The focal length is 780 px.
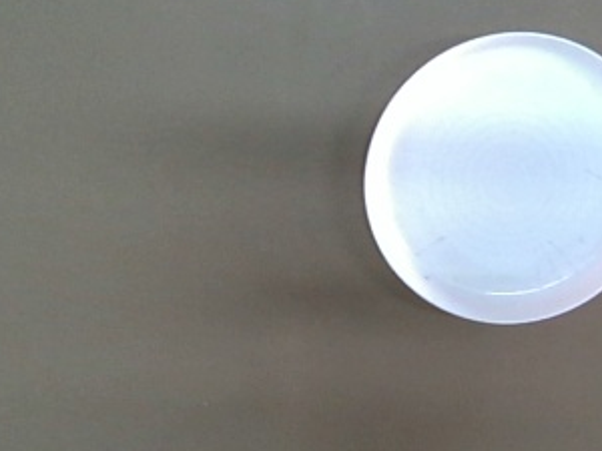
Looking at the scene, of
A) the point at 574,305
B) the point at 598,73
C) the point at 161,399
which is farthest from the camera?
the point at 161,399

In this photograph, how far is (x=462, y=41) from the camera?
469mm

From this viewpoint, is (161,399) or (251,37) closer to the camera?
(251,37)

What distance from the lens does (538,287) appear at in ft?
1.640

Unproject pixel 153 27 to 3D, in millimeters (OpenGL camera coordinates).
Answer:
(-87, 119, -487)

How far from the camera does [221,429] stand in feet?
1.830

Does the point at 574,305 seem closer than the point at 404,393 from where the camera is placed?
Yes

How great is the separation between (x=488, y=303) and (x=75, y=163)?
28.0cm

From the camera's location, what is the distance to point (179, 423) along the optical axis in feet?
1.837

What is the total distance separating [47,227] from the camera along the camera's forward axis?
528mm

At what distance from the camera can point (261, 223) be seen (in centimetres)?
51.3

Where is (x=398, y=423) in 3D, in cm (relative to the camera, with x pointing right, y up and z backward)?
(6.9, -14.2, -54.3)

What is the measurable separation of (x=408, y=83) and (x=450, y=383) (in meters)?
0.211

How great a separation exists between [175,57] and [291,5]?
0.255 feet

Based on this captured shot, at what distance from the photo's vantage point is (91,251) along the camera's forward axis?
530mm

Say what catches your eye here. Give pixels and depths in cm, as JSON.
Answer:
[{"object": "plate", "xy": [512, 177], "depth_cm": 48.5}]

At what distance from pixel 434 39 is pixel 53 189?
25.9 cm

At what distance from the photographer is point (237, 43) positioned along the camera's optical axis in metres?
0.484
